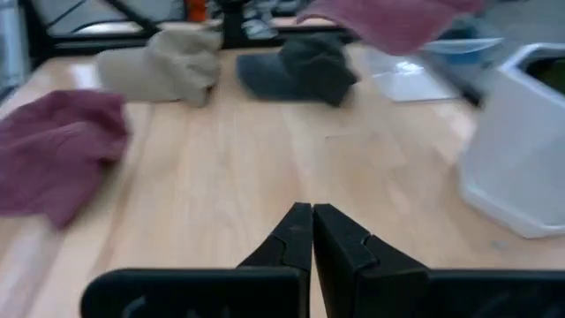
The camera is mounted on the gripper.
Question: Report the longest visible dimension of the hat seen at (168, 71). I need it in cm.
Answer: 18.2 cm

